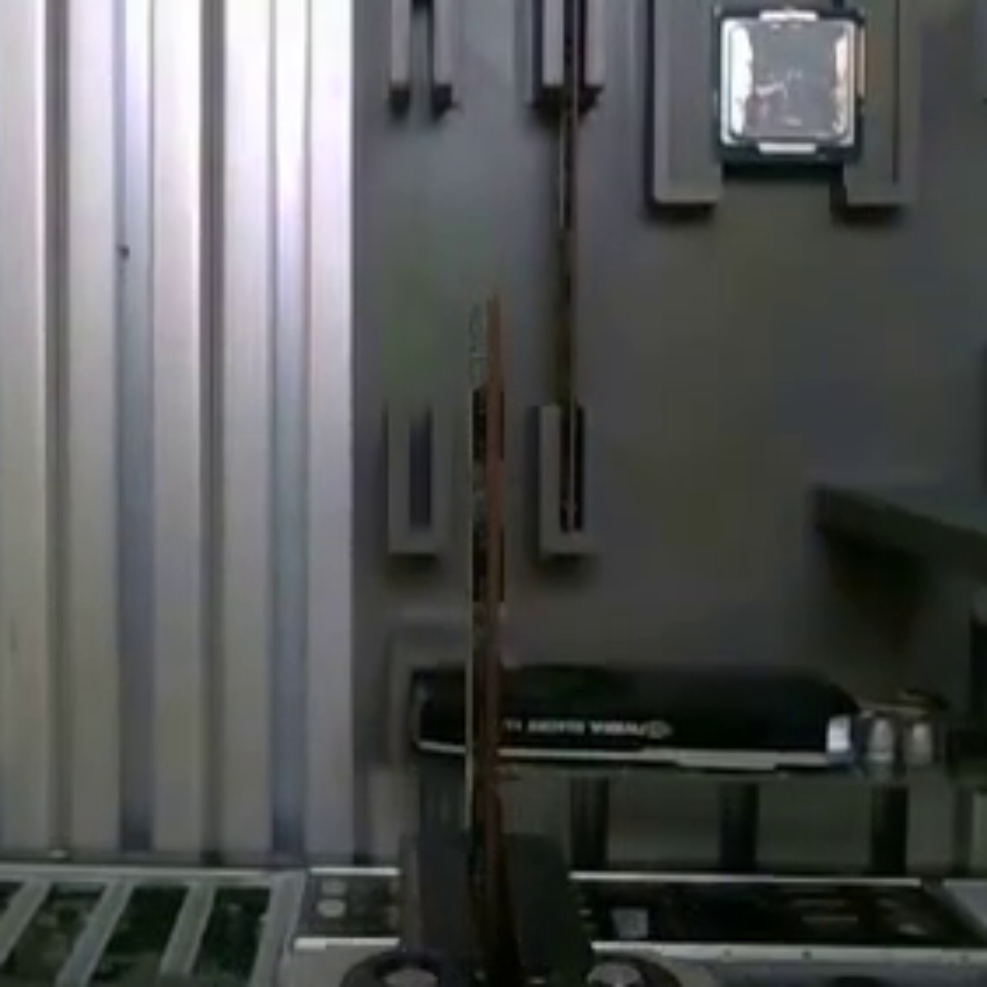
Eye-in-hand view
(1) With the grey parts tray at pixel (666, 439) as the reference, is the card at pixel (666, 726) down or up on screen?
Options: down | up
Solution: down
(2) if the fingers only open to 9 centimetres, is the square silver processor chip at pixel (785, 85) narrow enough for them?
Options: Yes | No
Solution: Yes
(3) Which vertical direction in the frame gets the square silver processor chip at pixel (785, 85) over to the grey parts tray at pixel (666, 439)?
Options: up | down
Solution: down
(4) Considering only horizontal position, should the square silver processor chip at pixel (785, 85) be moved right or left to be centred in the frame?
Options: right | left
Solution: left
